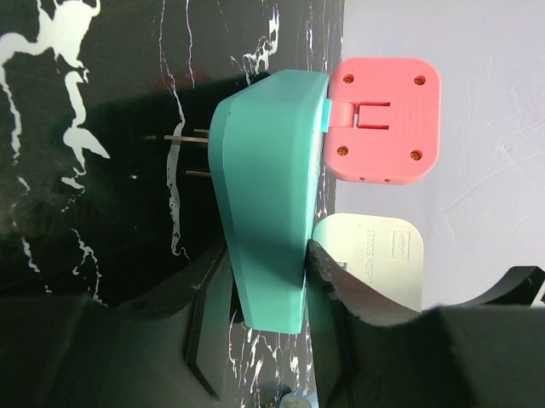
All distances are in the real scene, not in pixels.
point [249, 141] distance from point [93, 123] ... 4.2 cm.
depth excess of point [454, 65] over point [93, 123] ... 34.3 cm.
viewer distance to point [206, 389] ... 8.5 cm.
